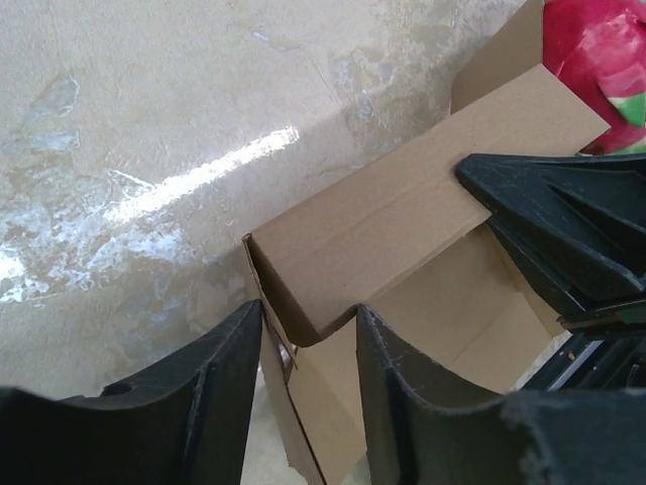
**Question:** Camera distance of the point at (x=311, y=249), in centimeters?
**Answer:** It's about 14.9 centimeters away.

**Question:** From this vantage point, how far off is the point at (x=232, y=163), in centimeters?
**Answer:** It's roughly 22.9 centimeters from the lens.

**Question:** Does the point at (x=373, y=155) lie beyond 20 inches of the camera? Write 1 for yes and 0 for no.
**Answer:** 0

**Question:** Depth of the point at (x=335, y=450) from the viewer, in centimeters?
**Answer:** It's roughly 24.8 centimeters from the lens.

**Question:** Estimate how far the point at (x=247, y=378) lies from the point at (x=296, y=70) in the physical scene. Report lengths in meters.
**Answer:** About 0.198 meters, straight-line.

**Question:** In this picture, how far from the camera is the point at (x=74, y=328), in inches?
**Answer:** Close to 7.7 inches.

